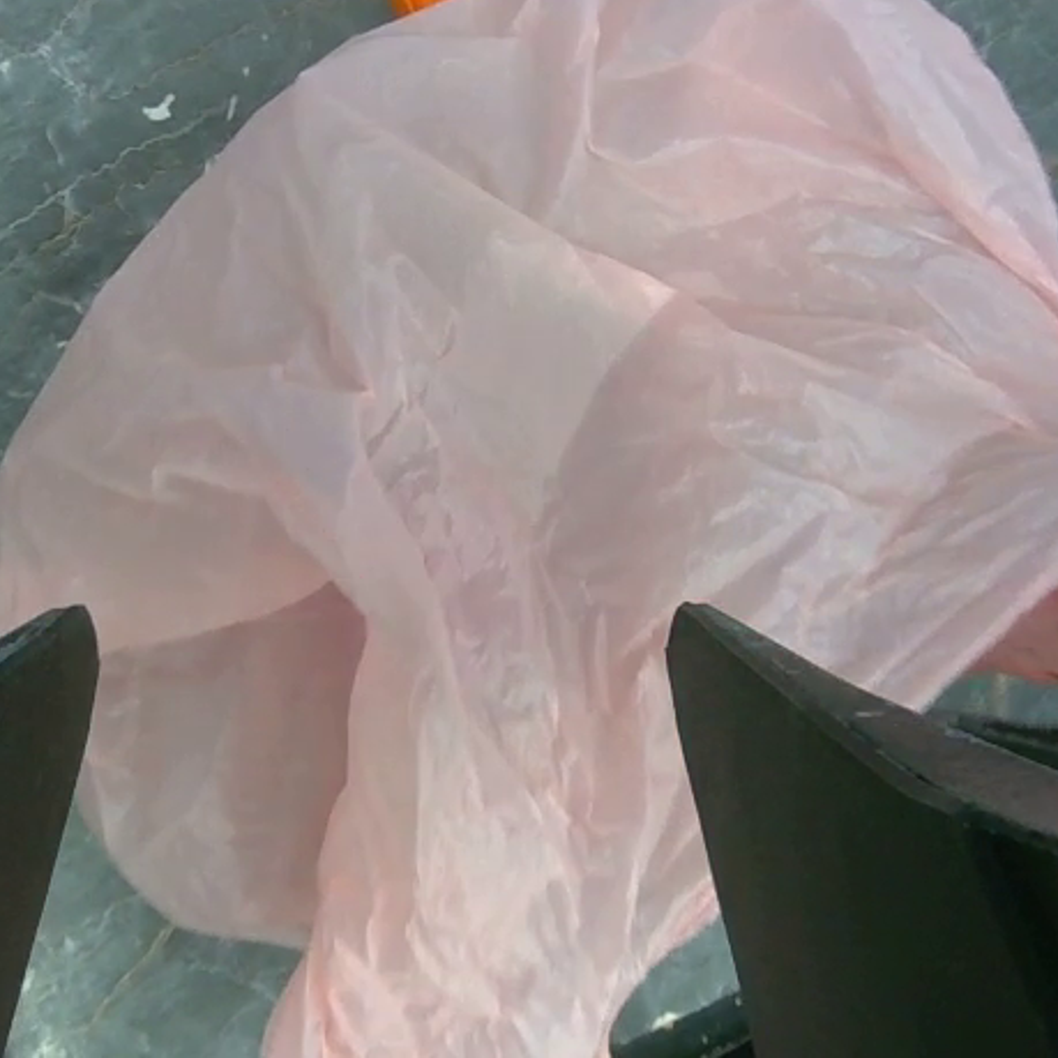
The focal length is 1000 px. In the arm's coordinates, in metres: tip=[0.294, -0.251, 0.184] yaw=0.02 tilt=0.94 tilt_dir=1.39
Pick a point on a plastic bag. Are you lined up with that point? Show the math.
Plastic bag: at (605, 330)
Spot straight below the gripper: (302, 605)
Error right in the picture ≈ 0.069 m
Error up in the picture ≈ 0.062 m
Picture right, in the arm's axes = (cos(yaw), sin(yaw)) = (cos(0.02), sin(0.02)) = (1.000, 0.020)
Picture up, in the arm's axes = (-sin(yaw), cos(yaw)) = (-0.020, 1.000)
Move = error right * picture right + error up * picture up = 0.069 * (1.000, 0.020) + 0.062 * (-0.020, 1.000) = (0.068, 0.063) m
New position = tip + move = (0.294, -0.251) + (0.068, 0.063) = (0.362, -0.188) m
Distance to move = sqrt(0.068^2 + 0.063^2) = 0.093 m
Lined up (within 0.02 m)? 0.093 >= 0.02, so no
